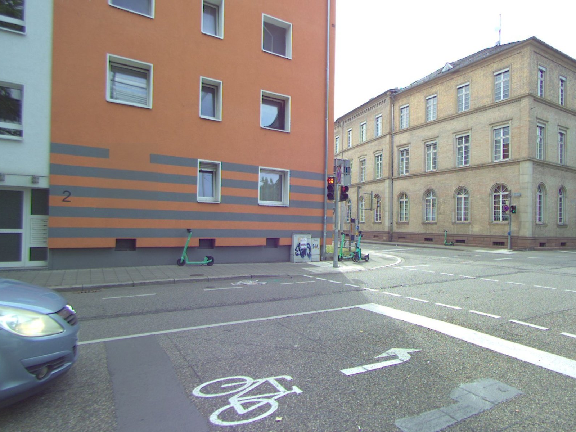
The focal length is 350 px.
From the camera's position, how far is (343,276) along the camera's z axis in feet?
31.8

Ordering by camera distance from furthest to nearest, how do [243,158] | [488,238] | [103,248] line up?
[488,238]
[243,158]
[103,248]

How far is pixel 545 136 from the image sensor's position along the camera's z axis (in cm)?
2507

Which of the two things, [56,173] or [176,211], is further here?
[176,211]

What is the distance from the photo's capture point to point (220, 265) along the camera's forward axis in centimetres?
1115

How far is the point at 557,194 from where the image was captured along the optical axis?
2621 cm

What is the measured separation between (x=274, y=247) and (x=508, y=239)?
19.1 m

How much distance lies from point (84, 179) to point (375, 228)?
29238 millimetres

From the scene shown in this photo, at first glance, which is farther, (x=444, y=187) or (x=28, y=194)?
(x=444, y=187)

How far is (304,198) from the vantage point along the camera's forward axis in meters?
14.1

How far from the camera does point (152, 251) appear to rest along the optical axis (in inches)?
450

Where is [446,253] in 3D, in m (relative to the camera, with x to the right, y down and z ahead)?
(8.07, 1.83, 17.84)

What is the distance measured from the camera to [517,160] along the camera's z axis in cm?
2386

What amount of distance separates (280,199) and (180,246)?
4204 millimetres

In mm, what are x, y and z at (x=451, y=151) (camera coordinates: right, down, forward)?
(13221, -4997, 28383)

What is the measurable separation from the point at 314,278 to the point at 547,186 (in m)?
24.1

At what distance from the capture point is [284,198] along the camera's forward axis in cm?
1374

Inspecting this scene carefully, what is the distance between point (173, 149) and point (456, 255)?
44.6 feet

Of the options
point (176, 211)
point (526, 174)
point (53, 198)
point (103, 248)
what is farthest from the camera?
point (526, 174)

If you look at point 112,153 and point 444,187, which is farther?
point 444,187

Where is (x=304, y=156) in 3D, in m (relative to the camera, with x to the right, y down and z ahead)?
(0.66, -2.27, 14.12)

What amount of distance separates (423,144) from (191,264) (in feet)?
84.6

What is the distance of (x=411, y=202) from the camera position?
104 feet
